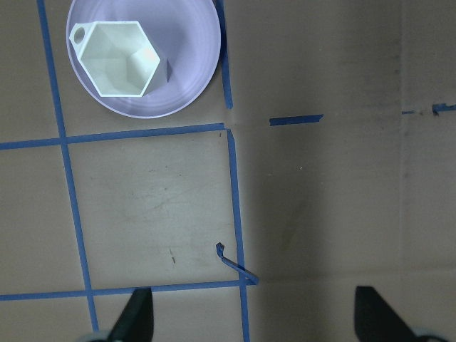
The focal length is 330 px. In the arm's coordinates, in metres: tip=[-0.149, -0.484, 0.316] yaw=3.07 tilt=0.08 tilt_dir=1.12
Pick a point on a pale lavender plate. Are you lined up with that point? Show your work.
Pale lavender plate: at (182, 26)
Going straight down, the gripper lands at: (244, 173)
Error right in the image ≈ -0.079 m
Error up in the image ≈ 0.198 m
Image right, in the arm's axes = (cos(yaw), sin(yaw)) = (cos(3.07), sin(3.07)) = (-0.997, 0.072)
Image up, in the arm's axes = (-sin(yaw), cos(yaw)) = (-0.072, -0.997)
Move = error right × image right + error up × image up = -0.079 × (-0.997, 0.072) + 0.198 × (-0.072, -0.997) = (0.065, -0.203) m
Goal = tip + move = (-0.149, -0.484) + (0.065, -0.203) = (-0.084, -0.687) m
Distance to move = √(0.065² + (-0.203)²) = 0.213 m
Lined up (within 0.02 m)? 0.213 ≥ 0.02, so no
